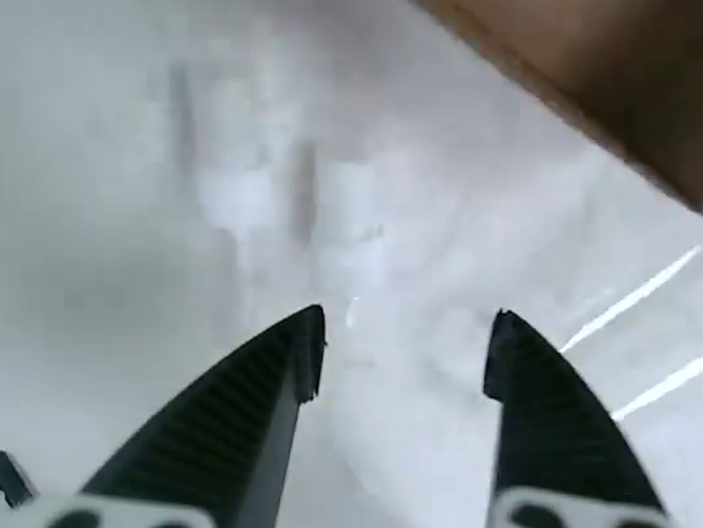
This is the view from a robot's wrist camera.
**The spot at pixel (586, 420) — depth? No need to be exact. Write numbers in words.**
Ten centimetres

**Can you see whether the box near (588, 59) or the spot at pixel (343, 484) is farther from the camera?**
The spot at pixel (343, 484)

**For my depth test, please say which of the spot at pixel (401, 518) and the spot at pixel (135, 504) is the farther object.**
The spot at pixel (401, 518)

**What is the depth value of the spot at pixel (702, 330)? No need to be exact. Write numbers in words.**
Nineteen centimetres

